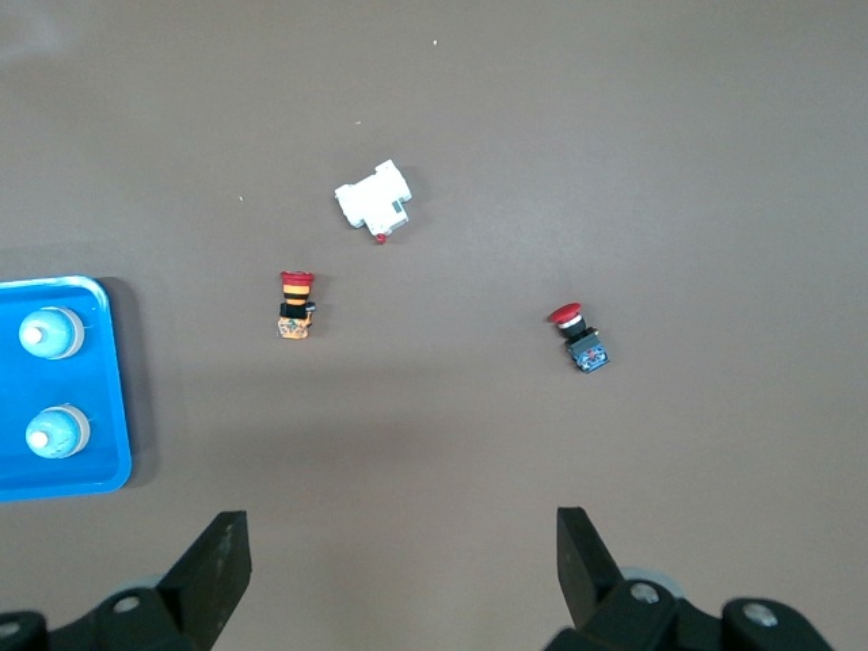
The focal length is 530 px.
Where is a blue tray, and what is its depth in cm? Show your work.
Position in the image: (83, 380)
Edges: (65, 277), (65, 495)
Size in the image = 495 - 277 = 218 px
True size ~ 26.5 cm
Depth = focal length * true size / size in the image = 530 * 26.5 / 218 = 64.4 cm
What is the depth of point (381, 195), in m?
0.59
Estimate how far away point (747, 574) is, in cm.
65.3
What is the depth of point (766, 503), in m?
0.64
